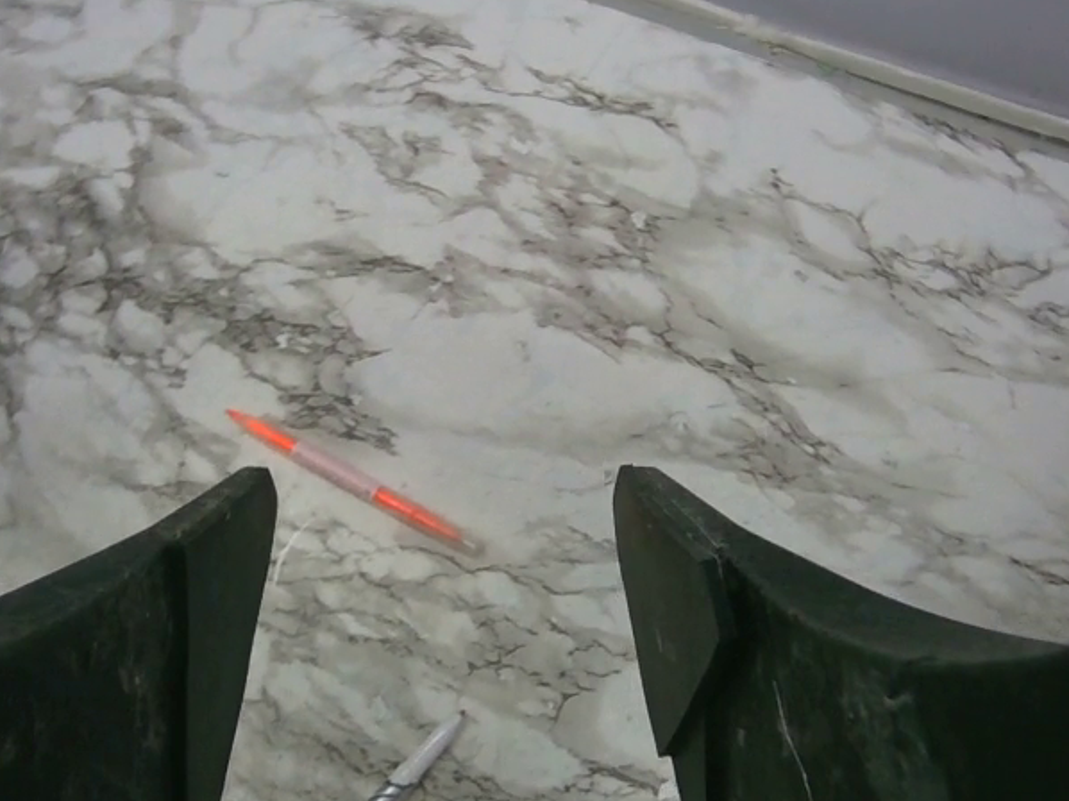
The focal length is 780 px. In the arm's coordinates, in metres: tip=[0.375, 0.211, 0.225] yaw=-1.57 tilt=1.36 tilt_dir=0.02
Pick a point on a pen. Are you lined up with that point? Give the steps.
Pen: pixel (310, 456)
Going straight down, the gripper lands at: (501, 654)
Error right in the image ≈ -0.090 m
Error up in the image ≈ 0.092 m
Image right, in the arm's axes = (cos(yaw), sin(yaw)) = (cos(-1.57), sin(-1.57)) = (0.001, -1.000)
Image up, in the arm's axes = (-sin(yaw), cos(yaw)) = (1.000, 0.001)
Move = error right × image right + error up × image up = -0.090 × (0.001, -1.000) + 0.092 × (1.000, 0.001) = (0.092, 0.090) m
Goal = tip + move = (0.375, 0.211) + (0.092, 0.090) = (0.467, 0.301) m
Length of the move = √(0.092² + 0.090²) = 0.129 m
Lined up (within 0.02 m)? 0.129 ≥ 0.02, so no
